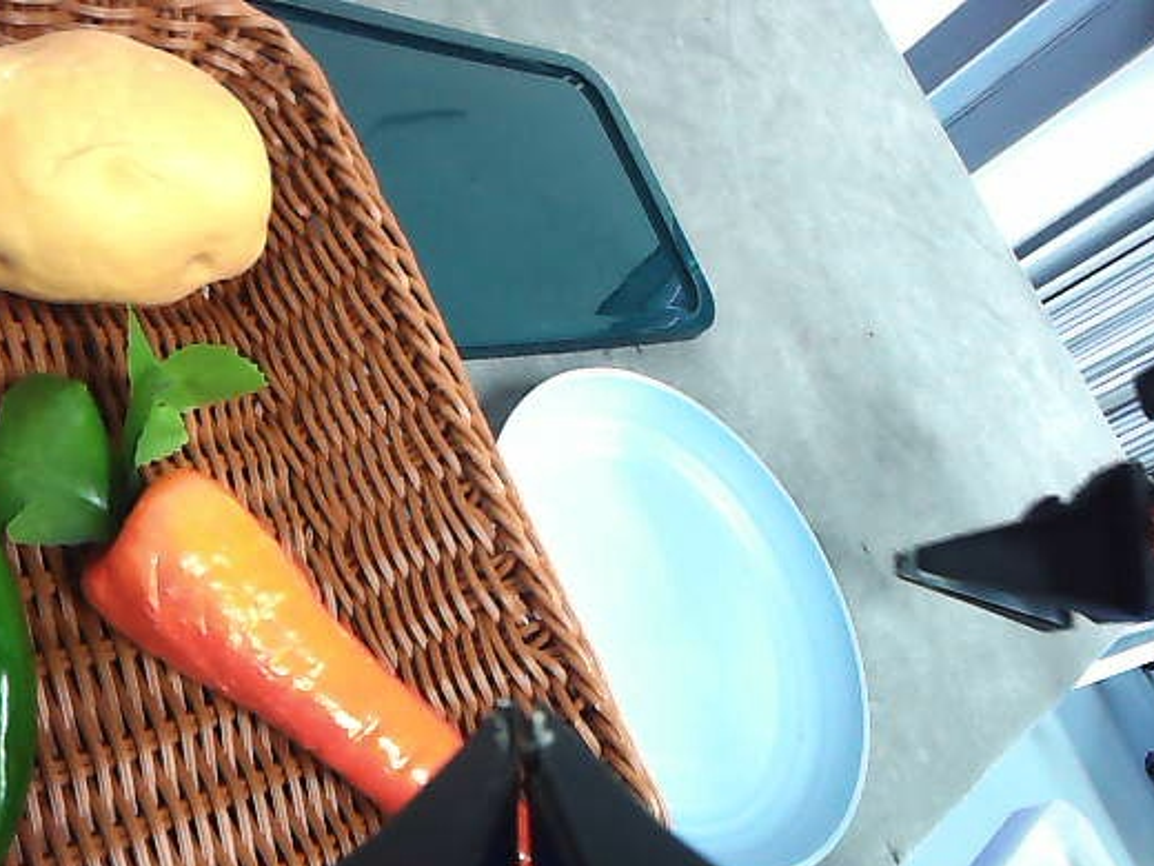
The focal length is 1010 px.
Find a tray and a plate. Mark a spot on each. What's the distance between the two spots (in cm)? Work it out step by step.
Tray: at (482, 187), depth ≈ 44.0 cm
Plate: at (686, 622), depth ≈ 40.4 cm
Offset in the image plane ≈ 20.4 cm
Depth offset = 44.0 − 40.4 = 3.6 cm
Total distance = √(offset in the image plane² + depth offset²) = √(20.4² + 3.6²) = 20.7 cm
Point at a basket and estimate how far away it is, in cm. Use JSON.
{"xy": [353, 447], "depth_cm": 29.3}
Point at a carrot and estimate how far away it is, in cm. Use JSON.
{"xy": [274, 647], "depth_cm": 23.2}
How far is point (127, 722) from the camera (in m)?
0.242
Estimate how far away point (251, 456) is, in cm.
29.5
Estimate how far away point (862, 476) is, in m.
0.550
